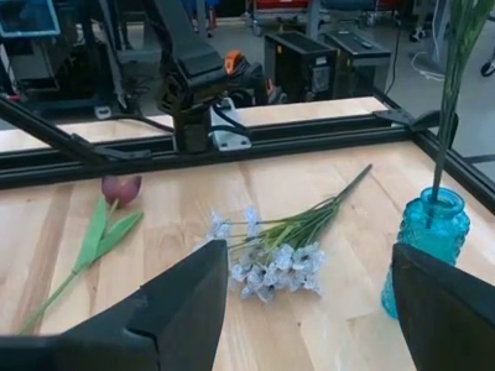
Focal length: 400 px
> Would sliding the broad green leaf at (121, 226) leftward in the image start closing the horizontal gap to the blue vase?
no
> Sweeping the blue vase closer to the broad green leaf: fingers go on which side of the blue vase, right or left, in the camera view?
right
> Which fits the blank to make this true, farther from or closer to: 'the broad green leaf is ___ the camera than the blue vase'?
farther from
